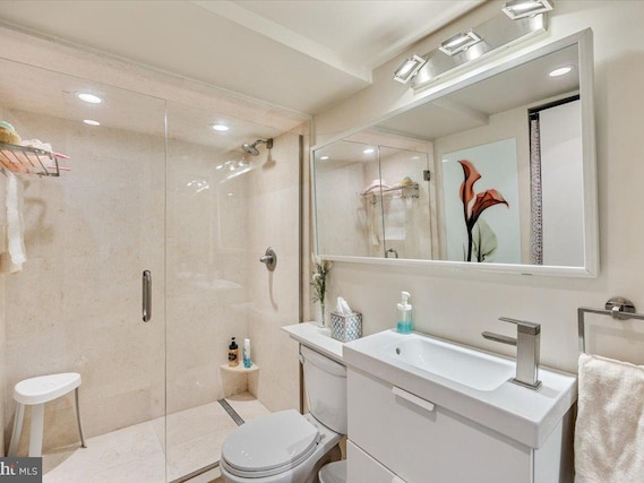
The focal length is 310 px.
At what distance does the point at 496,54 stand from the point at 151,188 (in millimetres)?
2111

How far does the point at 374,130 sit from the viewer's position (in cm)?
161

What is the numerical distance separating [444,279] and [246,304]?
5.28 feet

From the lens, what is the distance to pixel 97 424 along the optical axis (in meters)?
2.05

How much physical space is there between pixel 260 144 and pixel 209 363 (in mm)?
1701

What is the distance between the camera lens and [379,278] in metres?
1.64

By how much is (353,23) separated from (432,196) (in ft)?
2.73

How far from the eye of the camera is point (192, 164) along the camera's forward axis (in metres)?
2.20

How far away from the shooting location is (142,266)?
2.14 m

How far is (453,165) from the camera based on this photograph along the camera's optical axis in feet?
4.18

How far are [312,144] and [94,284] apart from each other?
5.63 ft

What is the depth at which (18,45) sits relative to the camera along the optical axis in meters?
1.34

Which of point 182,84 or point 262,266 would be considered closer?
point 182,84

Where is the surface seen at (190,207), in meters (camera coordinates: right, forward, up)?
(-0.94, 2.22, 0.24)

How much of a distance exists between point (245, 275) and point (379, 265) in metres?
1.19

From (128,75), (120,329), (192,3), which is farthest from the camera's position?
(120,329)

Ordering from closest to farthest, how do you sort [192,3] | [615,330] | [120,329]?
[615,330] < [192,3] < [120,329]

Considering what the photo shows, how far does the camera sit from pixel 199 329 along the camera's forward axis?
2.31m

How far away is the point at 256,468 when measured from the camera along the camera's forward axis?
4.16 ft

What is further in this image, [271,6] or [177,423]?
[177,423]

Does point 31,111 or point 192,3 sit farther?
point 31,111

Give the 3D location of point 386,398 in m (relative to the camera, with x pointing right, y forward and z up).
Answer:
(0.22, 1.07, -0.55)

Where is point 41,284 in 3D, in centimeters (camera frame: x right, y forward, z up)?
(-168, 188, -26)
